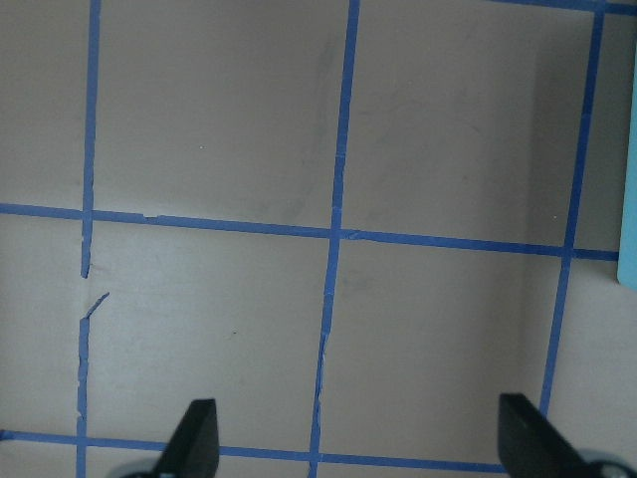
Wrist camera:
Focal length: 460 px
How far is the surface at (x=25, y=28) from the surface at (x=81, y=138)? They're about 11.3 cm apart.
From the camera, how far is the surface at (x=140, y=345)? Around 47.3 cm.
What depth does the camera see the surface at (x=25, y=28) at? About 43.1 cm.
